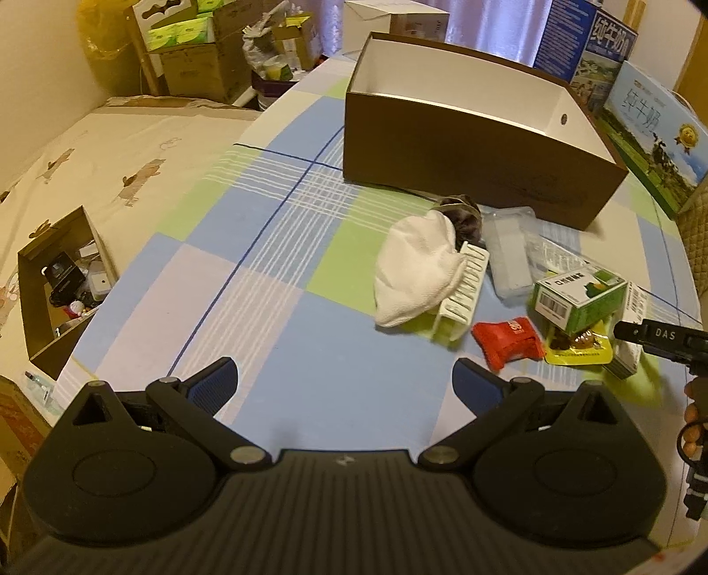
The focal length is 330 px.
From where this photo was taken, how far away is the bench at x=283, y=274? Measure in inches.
approximately 12.2 inches
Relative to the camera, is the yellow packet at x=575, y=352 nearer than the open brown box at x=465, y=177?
yes
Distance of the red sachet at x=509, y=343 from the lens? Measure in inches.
approximately 10.0 inches
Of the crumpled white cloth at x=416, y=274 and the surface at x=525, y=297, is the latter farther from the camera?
yes
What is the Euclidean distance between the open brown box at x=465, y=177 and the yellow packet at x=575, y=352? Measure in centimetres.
approximately 22.3 centimetres
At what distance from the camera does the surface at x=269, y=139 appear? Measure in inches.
approximately 16.7 inches
